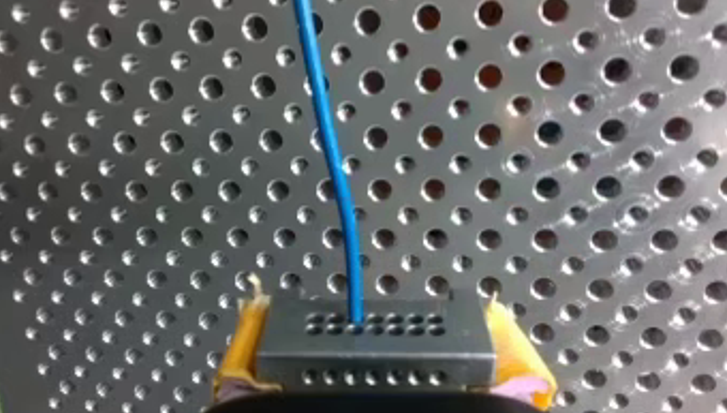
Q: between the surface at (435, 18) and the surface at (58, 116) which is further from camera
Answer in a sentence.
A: It's the surface at (58, 116).
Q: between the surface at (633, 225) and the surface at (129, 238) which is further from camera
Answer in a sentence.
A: It's the surface at (129, 238).
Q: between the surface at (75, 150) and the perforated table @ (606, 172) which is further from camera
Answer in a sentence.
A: It's the surface at (75, 150).
